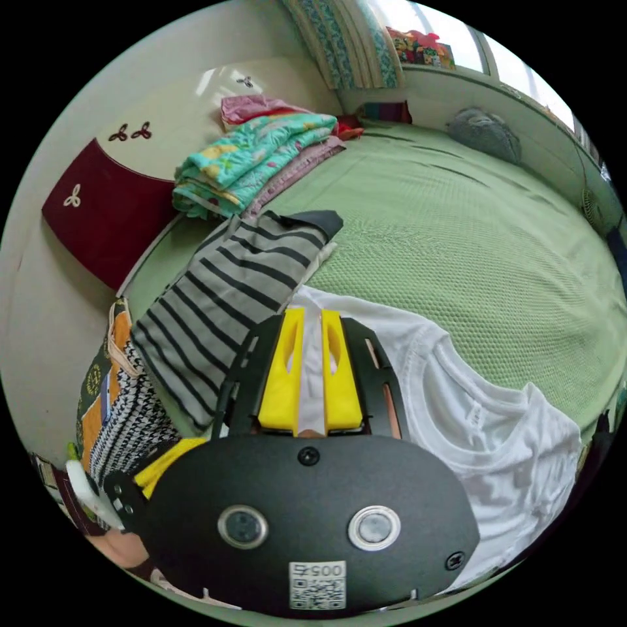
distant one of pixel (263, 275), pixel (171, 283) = pixel (171, 283)
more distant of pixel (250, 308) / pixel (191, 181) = pixel (191, 181)
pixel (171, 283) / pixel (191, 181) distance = 0.32 metres
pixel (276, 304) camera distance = 0.23 metres
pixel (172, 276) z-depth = 0.41 metres
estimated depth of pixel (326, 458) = 0.04 metres
